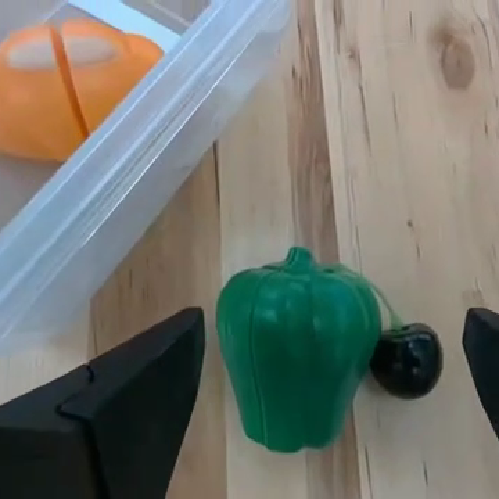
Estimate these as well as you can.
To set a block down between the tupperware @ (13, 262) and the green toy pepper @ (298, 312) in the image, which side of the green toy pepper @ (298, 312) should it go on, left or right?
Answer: Left.
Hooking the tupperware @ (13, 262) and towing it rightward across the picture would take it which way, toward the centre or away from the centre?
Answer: Toward the centre.
